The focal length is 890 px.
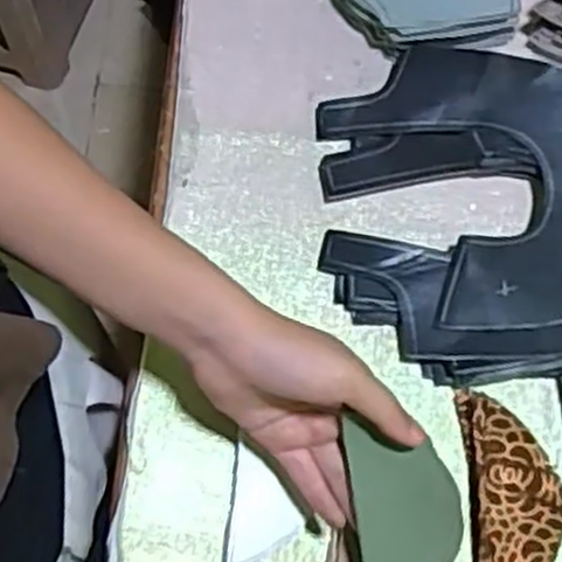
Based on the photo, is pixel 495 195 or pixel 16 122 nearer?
pixel 16 122

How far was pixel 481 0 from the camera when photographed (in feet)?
1.86

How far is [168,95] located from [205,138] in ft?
0.13

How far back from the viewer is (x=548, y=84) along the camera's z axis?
0.56 metres

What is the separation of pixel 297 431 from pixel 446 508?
0.08 metres

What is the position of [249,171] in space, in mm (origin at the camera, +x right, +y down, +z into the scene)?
(-21, -72, 577)

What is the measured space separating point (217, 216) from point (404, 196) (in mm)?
119

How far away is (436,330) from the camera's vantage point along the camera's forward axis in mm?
531

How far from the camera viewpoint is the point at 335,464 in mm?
476

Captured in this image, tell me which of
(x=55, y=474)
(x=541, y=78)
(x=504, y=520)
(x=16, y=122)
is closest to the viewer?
(x=16, y=122)

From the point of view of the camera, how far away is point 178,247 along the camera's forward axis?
432 mm

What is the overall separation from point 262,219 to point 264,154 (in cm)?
4.4

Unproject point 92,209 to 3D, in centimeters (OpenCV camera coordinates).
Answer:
(-8.9, -3.4, 41.7)

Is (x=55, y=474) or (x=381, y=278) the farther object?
(x=381, y=278)

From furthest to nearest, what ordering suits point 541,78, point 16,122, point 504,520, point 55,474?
point 541,78 → point 504,520 → point 55,474 → point 16,122

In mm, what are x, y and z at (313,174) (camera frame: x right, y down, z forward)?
(21, -69, 578)

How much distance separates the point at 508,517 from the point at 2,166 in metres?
0.32

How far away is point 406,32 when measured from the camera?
1.877 feet

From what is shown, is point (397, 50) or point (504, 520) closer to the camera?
point (504, 520)

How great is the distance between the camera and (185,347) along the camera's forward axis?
0.44 meters

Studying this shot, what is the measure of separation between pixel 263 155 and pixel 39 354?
25.1 centimetres

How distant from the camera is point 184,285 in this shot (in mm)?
429

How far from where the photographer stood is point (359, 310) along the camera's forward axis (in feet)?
1.80
